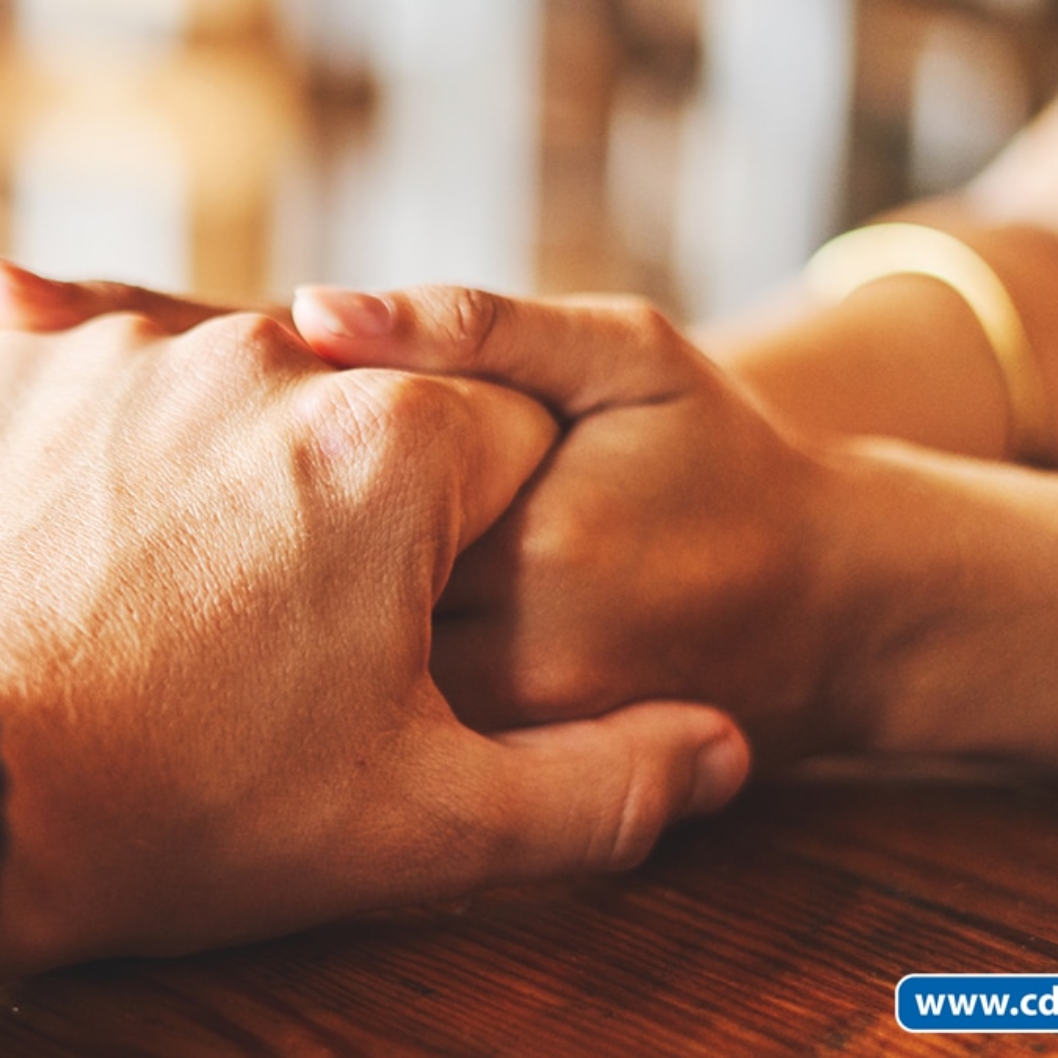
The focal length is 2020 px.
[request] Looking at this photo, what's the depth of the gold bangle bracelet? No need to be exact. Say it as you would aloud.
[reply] Forty-four centimetres
